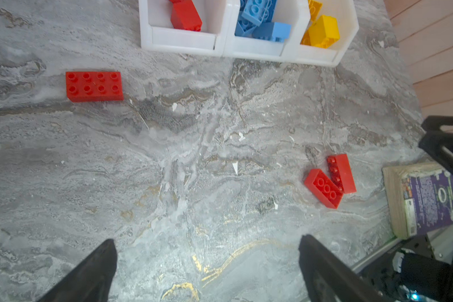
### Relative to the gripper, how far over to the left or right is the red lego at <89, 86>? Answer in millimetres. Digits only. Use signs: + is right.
-147

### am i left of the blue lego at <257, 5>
yes

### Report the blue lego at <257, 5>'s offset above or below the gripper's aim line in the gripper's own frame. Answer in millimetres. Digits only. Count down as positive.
-128

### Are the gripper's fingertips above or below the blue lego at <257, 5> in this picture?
below

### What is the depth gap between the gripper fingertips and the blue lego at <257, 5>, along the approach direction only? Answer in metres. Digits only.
0.288

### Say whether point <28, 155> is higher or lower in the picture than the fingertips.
higher

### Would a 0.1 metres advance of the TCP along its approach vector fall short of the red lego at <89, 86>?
yes

